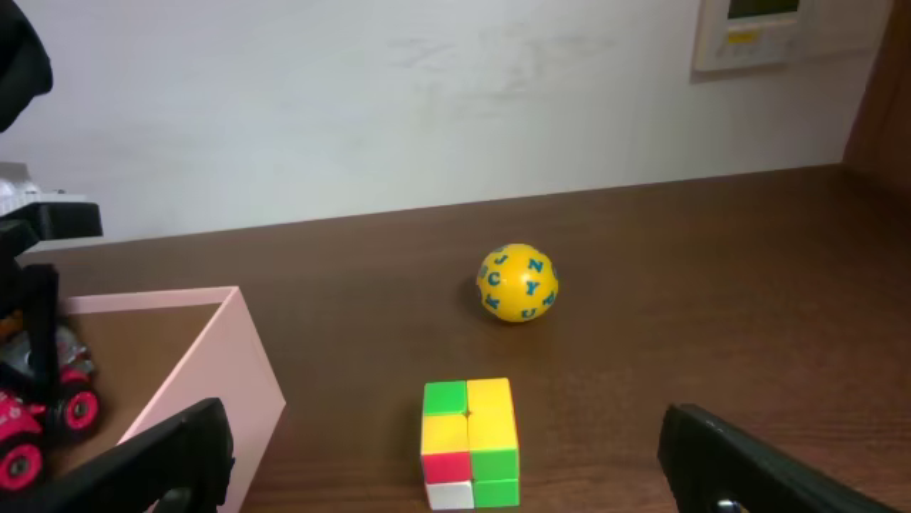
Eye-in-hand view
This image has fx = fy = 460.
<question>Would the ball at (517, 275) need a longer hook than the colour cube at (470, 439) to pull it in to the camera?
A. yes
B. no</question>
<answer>A.</answer>
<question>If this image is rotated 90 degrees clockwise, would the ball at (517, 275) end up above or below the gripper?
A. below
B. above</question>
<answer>A.</answer>
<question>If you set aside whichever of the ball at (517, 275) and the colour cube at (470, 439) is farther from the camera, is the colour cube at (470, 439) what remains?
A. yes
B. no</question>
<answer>A.</answer>
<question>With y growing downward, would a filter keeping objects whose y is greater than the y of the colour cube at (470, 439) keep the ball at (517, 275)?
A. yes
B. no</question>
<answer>B.</answer>
